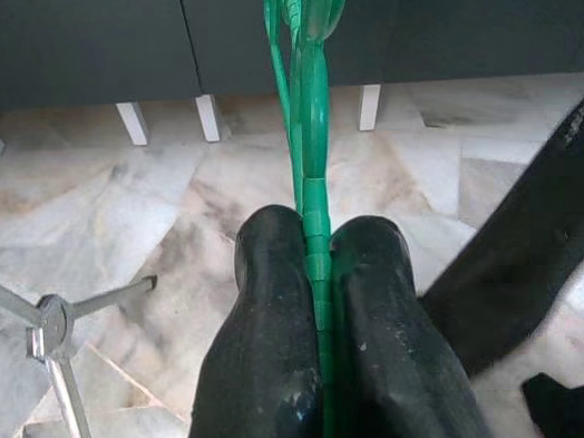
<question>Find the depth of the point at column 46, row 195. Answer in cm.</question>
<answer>It's 102.9 cm away.</answer>
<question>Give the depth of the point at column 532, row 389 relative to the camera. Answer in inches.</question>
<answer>Roughly 28.2 in.</answer>
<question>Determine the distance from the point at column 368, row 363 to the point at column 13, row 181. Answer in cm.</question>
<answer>Roughly 121.7 cm in a straight line.</answer>
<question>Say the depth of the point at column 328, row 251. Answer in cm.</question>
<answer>I'd say 8.9 cm.</answer>
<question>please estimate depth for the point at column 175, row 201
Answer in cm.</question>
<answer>Around 101.0 cm.</answer>
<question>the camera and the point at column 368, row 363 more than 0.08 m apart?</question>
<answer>Nope.</answer>
